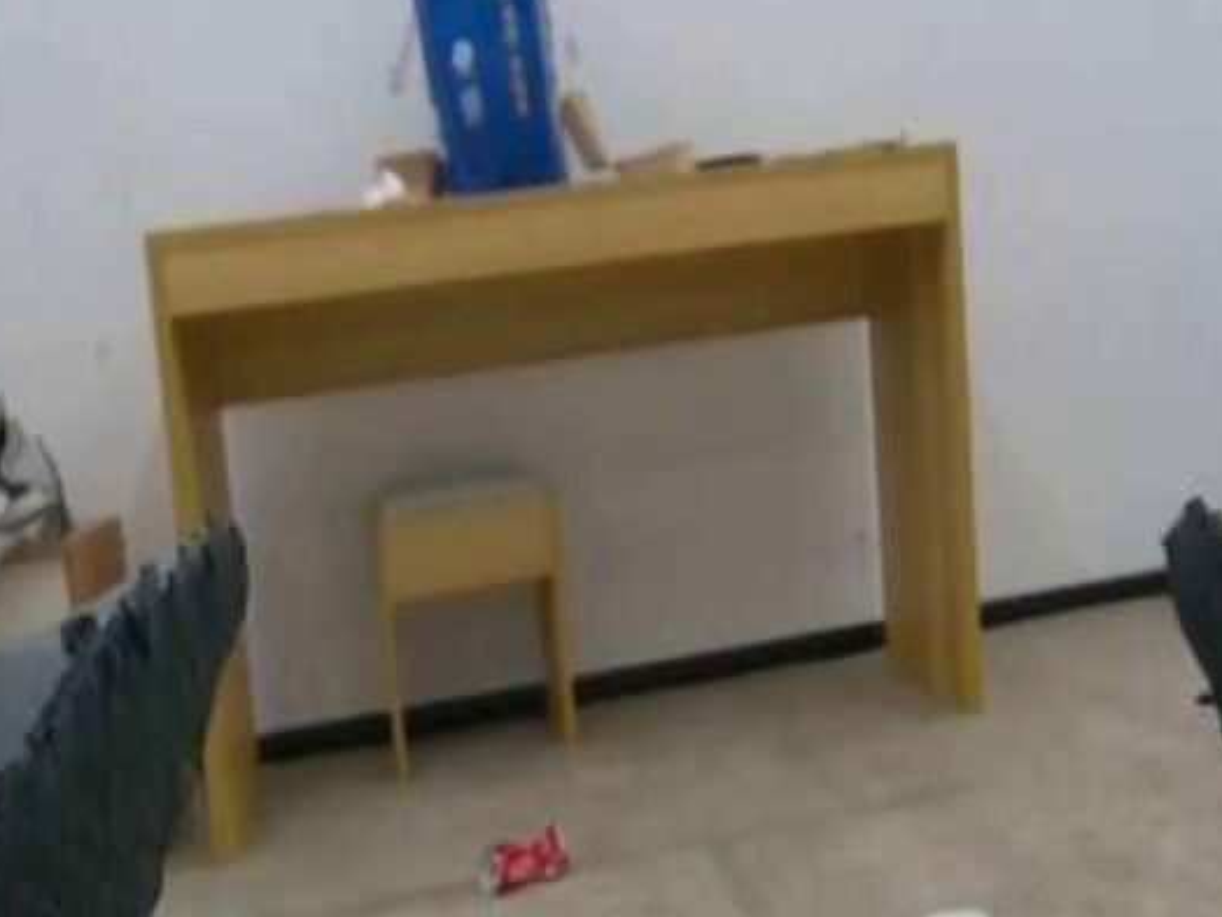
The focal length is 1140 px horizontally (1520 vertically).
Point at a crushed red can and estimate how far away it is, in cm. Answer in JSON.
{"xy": [539, 859], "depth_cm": 167.4}
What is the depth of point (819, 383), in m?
2.469
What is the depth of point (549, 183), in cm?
195.8
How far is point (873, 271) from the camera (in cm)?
229.0
